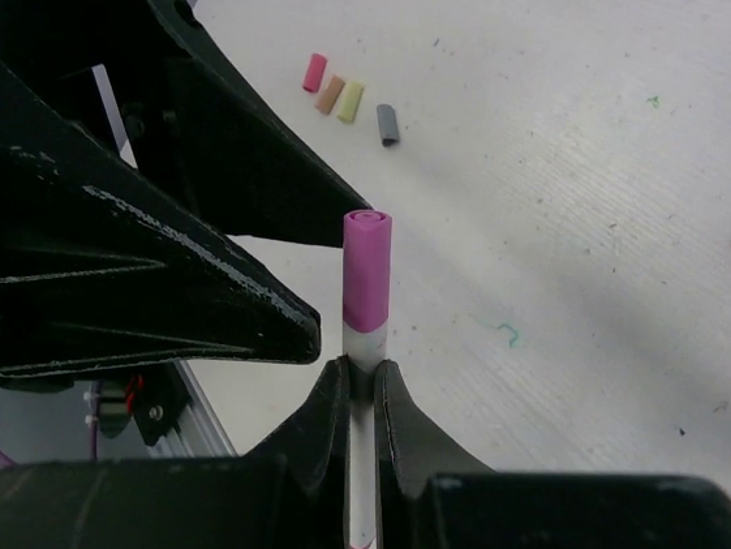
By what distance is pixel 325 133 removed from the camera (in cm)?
42.1

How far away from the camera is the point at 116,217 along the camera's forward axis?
94 millimetres

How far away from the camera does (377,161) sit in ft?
1.253

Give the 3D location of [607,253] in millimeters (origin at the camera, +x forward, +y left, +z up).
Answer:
(272, -129, 11)

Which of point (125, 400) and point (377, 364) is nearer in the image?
point (377, 364)

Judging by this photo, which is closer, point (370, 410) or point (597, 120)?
point (370, 410)

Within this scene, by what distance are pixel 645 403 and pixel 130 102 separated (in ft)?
0.836

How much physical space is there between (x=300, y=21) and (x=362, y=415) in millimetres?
426

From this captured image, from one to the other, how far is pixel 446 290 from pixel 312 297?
4.62 inches

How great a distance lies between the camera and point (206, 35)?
0.463 feet

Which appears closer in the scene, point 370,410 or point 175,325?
point 175,325

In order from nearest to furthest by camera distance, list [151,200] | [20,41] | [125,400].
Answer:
[151,200] → [20,41] → [125,400]

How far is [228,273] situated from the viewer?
0.101 metres

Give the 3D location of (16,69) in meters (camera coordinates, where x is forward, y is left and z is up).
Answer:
(0.123, 0.084, 0.049)

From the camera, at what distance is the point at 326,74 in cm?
43.3

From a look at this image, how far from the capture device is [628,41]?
0.933ft

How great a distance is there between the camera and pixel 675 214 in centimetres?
25.5

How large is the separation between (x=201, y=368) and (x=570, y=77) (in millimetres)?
379

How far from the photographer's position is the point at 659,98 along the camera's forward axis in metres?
0.269

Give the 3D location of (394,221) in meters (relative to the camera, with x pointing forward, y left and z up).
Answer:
(0.363, -0.020, 0.038)

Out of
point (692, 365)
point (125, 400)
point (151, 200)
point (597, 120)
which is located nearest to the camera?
point (151, 200)

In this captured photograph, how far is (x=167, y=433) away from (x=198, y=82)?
419 millimetres

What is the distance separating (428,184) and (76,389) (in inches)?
20.13
